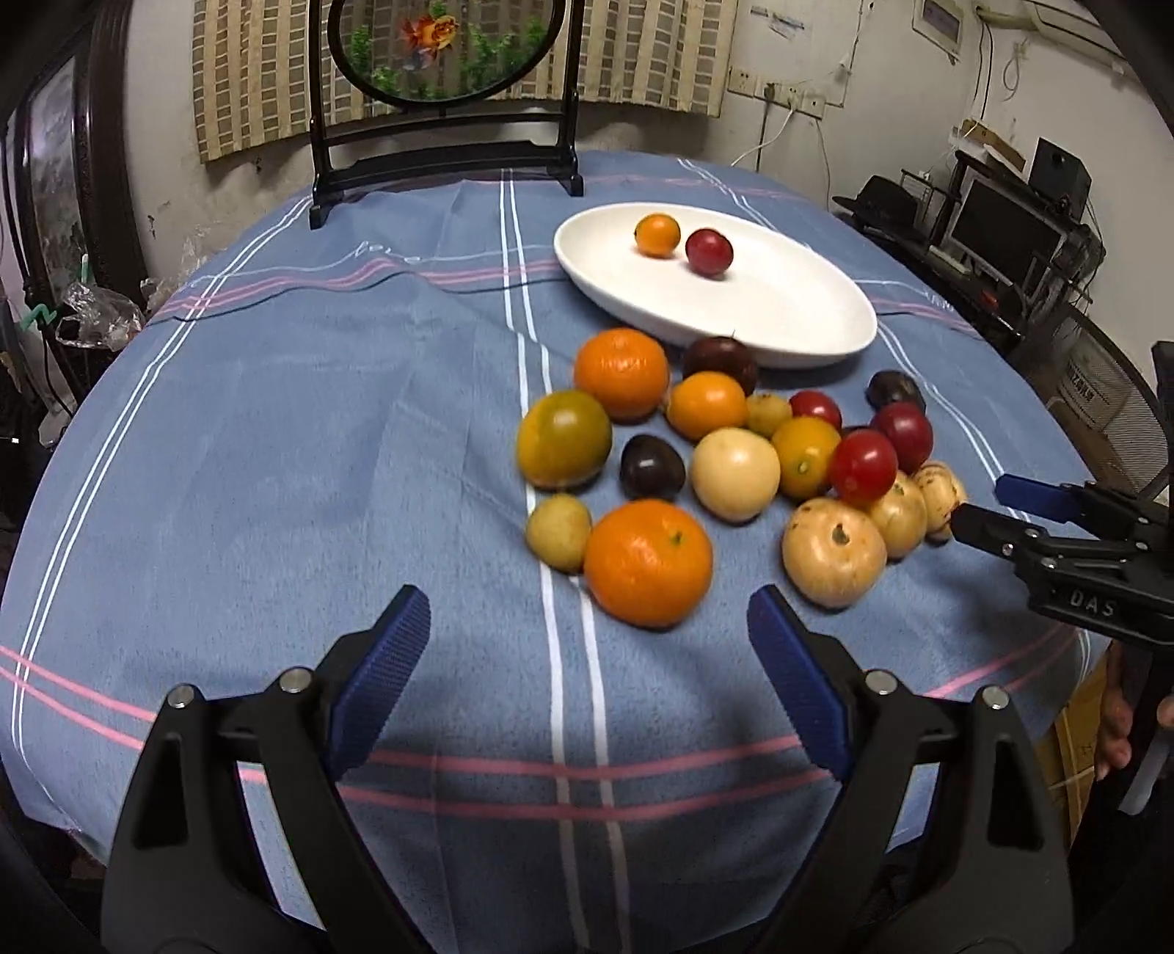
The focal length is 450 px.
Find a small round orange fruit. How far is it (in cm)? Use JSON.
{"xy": [650, 558], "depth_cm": 13.8}
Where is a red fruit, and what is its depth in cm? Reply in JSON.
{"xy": [902, 422], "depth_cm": 19.4}
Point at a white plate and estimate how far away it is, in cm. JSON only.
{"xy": [780, 299], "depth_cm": 33.0}
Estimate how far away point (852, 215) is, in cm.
114.4
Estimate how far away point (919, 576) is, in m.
0.170
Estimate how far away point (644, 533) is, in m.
0.143
